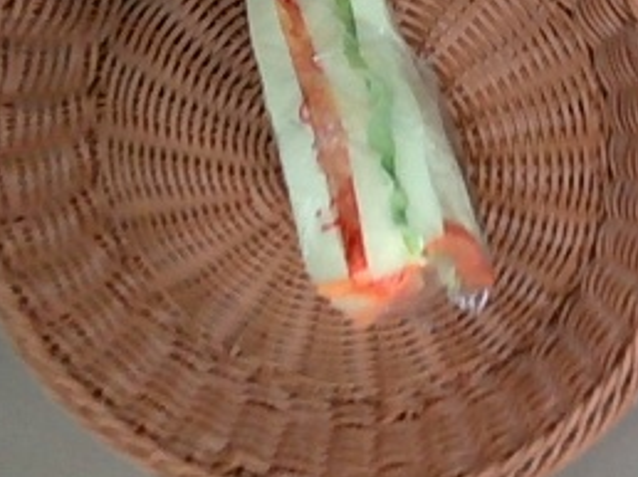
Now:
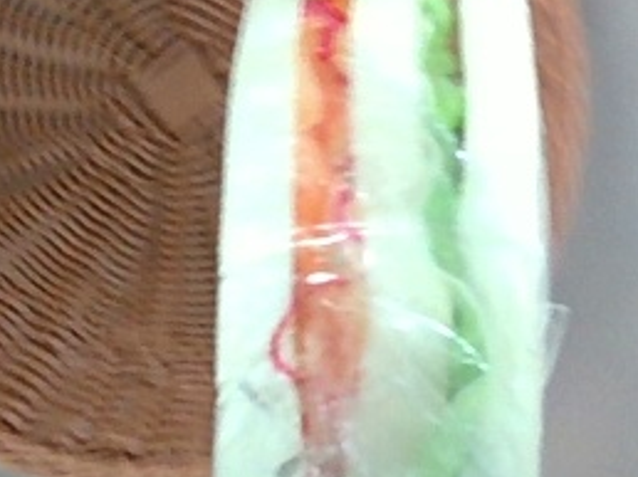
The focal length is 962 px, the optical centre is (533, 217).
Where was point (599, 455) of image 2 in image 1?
out of view
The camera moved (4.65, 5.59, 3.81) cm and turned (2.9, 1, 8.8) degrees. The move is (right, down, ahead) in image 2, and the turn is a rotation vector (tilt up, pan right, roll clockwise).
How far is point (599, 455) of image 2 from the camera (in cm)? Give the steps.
Same point in image 1: out of view, so can't triangulate
Depth ~ 41.1 cm
